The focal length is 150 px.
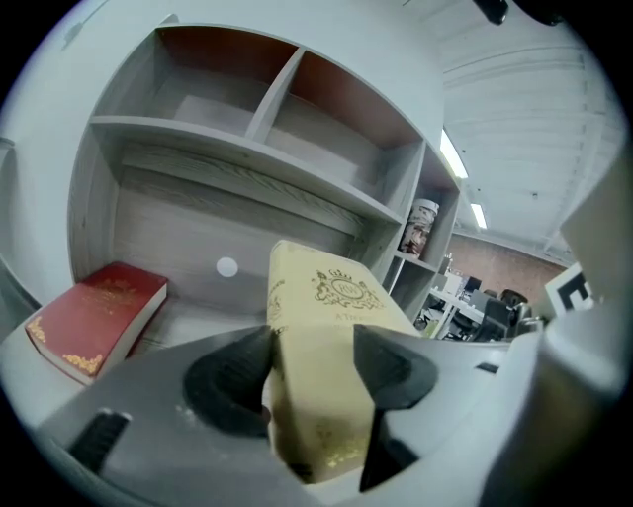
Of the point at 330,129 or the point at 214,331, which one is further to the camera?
the point at 330,129

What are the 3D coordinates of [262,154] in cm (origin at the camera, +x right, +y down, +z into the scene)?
(-6.9, -12.8, 16.7)

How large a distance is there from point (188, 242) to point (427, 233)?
641 mm

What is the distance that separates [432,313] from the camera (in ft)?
7.42

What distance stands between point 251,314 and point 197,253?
20.2 cm

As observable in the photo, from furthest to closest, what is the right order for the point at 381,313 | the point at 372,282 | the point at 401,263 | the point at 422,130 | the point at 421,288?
1. the point at 401,263
2. the point at 421,288
3. the point at 422,130
4. the point at 372,282
5. the point at 381,313

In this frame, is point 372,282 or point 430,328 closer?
point 372,282

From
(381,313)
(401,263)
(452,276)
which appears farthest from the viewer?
(452,276)

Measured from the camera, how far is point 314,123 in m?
0.28

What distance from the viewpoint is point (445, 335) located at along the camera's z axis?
76.62 inches

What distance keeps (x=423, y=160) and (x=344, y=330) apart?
462mm

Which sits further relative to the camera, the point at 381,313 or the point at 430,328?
the point at 430,328

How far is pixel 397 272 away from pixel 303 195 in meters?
0.44

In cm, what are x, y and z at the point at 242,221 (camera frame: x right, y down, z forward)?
(-15.8, -7.0, 30.1)

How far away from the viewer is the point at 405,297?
1.539 ft

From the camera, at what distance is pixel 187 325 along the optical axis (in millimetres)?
234

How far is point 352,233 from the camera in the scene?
38.2cm

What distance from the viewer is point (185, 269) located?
27.9 cm

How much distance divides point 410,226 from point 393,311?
379 millimetres

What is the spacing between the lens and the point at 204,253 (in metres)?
0.29

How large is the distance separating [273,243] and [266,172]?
0.503 ft

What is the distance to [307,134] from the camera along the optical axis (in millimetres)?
289

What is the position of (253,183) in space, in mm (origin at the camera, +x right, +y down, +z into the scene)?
(-122, -138, 265)
